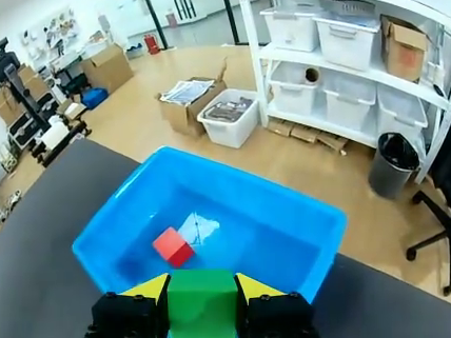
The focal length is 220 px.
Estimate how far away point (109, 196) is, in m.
0.346
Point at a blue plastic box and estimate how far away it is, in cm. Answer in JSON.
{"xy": [247, 224], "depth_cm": 25.2}
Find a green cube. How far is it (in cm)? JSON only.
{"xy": [201, 295], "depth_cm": 9.5}
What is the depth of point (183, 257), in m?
0.236
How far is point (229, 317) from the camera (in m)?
0.095
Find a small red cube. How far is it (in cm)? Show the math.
Position in the image: (172, 245)
Edges: (160, 234), (185, 261)
Apparent size = sqrt((185 - 160)^2 + (261 - 234)^2) = 37 px
Physical size: about 4.0 cm
Distance = focal length * physical size / apparent size = 220 * 4.0 / 37 = 23.8 cm
